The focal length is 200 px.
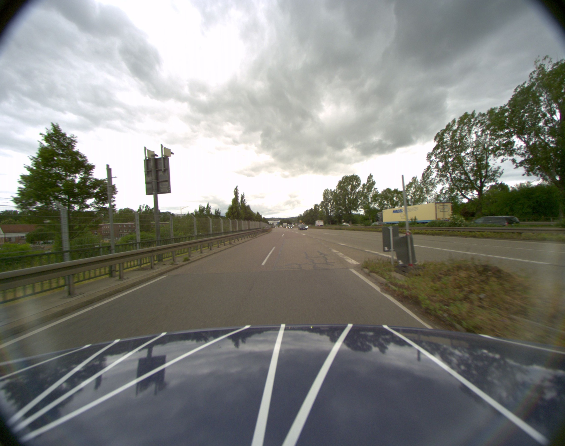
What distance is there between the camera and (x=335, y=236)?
24357 mm

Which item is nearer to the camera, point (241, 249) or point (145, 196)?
point (145, 196)

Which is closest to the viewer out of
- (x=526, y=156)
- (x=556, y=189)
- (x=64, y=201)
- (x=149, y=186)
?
(x=64, y=201)

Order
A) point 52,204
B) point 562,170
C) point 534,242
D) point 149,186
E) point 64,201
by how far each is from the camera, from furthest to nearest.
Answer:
point 562,170 → point 534,242 → point 149,186 → point 64,201 → point 52,204

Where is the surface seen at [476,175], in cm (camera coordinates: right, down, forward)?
(3641, -937, 3750)

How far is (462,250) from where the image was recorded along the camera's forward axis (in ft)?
33.6

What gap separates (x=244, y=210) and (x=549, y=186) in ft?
162

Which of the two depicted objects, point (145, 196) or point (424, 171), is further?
point (424, 171)

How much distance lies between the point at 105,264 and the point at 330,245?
488 inches

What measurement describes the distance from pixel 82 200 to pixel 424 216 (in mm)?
38374

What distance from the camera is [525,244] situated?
38.8 ft

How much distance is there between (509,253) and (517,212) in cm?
3789

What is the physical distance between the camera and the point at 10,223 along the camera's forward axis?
167 inches

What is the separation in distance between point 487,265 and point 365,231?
25.3m

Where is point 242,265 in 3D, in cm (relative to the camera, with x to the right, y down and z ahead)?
(-170, 168, 821)

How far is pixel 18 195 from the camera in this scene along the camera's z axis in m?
6.44

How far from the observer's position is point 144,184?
30.9ft

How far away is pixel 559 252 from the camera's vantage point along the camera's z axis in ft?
29.9

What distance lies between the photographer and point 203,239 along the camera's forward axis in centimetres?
1294

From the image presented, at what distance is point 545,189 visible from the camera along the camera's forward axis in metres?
29.9

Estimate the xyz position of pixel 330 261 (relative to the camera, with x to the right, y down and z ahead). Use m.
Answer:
(2.10, 1.60, 8.90)

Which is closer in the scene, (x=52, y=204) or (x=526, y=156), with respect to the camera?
(x=52, y=204)

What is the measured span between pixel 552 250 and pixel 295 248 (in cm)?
1276
